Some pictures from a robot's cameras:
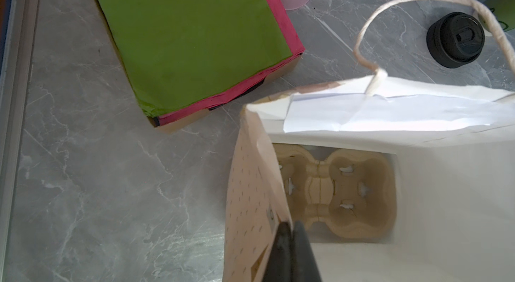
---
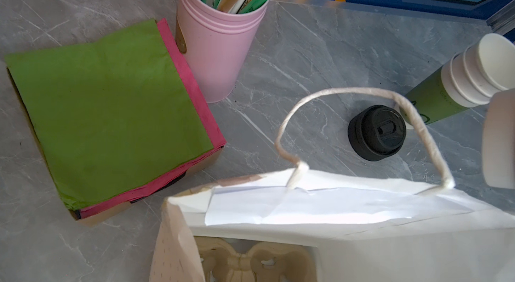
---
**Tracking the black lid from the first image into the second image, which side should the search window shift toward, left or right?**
left

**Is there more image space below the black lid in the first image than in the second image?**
yes

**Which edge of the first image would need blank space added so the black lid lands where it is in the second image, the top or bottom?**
top

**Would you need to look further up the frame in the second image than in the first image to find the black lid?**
no

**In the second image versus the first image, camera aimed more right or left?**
right

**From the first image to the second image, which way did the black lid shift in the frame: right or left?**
left

